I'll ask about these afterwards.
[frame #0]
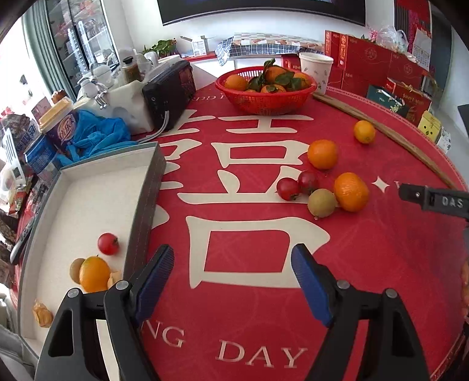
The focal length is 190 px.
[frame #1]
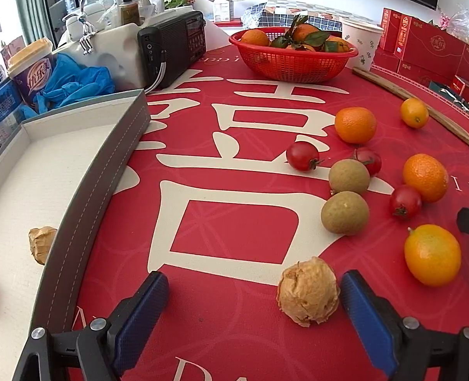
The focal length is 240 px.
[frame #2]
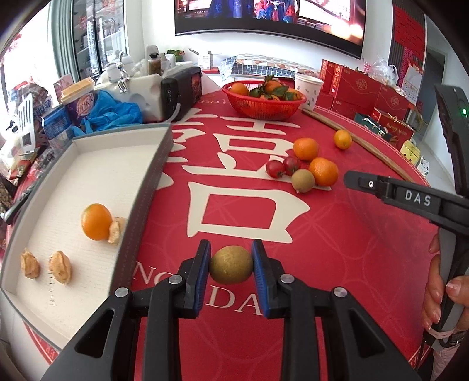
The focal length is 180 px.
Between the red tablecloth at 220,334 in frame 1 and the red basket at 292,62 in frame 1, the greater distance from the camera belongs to the red basket.
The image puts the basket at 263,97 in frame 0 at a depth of 22.7 cm.
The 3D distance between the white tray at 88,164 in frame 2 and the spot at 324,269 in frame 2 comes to 34.8 cm.
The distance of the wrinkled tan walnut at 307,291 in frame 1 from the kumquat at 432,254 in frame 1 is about 7.1 cm.
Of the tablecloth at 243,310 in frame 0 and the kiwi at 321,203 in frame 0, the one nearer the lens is the tablecloth.
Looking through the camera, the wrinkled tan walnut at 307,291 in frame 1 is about 8.8 cm away.
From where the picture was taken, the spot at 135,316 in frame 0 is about 5.3 cm away.
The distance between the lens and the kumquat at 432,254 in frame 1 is 8.7 cm.
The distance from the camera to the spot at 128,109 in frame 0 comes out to 24.3 cm.
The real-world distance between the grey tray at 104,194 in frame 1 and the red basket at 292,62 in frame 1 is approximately 22.6 cm.
